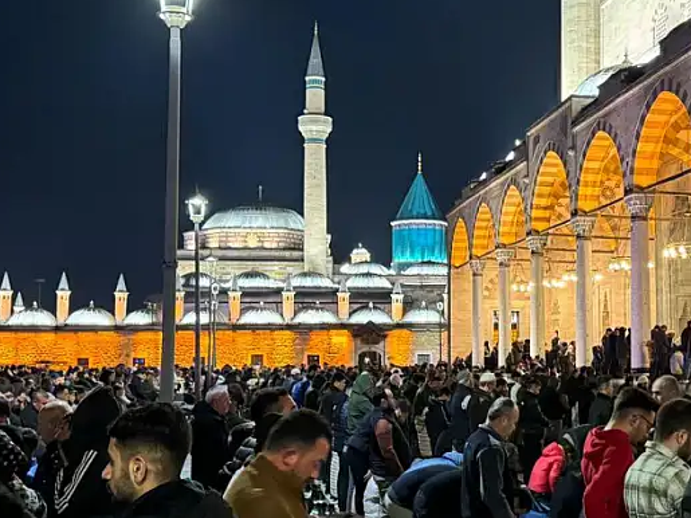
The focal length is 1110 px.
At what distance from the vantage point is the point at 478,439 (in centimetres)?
544

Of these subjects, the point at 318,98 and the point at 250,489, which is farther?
the point at 318,98

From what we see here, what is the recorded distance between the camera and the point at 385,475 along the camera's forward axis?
7736mm

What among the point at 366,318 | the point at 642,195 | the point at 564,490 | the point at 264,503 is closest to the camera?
the point at 264,503

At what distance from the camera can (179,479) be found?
2785 mm

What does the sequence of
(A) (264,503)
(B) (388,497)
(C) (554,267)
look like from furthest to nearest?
1. (C) (554,267)
2. (B) (388,497)
3. (A) (264,503)

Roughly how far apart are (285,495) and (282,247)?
57.5 m

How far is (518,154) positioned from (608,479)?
24592 mm

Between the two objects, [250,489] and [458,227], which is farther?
[458,227]

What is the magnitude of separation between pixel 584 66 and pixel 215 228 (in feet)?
112

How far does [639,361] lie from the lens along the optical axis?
1946 centimetres

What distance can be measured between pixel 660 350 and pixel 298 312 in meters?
32.2

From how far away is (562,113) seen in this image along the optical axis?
79.1ft

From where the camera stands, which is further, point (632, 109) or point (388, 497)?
point (632, 109)

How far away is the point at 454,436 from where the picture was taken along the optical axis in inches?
360

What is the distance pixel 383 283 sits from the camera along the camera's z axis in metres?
53.4

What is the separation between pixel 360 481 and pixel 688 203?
17.3m

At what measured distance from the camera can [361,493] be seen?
8.67 metres

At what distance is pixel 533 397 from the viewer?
9.94 m

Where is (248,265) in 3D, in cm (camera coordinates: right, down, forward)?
(-499, 33, 5927)

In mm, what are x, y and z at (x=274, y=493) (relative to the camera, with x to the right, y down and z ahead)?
(-212, 705, 3379)

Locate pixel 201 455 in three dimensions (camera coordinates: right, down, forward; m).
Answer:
(-0.88, 1.22, 6.99)

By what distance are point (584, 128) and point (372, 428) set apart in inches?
626
